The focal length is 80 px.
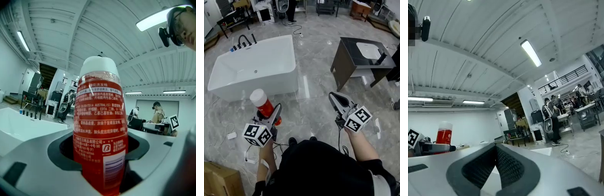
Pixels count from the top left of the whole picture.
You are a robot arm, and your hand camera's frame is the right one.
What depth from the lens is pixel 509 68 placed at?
2.706 metres

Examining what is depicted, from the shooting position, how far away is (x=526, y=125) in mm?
3557

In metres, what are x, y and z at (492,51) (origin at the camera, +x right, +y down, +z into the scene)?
(-0.322, -1.207, 1.860)

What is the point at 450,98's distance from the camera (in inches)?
123.45

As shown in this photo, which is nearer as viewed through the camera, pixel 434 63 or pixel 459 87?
pixel 434 63

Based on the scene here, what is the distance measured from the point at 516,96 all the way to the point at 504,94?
837 millimetres

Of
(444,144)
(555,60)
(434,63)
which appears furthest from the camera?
(555,60)

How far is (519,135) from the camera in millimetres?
3585

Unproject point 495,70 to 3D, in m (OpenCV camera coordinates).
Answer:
(-0.305, -0.838, 2.303)

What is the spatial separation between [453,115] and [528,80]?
14.498 feet

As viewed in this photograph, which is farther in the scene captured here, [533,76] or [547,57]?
[533,76]

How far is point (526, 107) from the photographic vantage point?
411.9 cm

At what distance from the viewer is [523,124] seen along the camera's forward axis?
3554mm

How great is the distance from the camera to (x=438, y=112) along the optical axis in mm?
3049

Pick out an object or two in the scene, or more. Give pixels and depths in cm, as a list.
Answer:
- bottle (443, 133): 21.0 cm

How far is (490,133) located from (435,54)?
5057 mm

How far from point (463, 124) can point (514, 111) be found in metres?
3.150

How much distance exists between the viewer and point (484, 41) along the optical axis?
1509mm
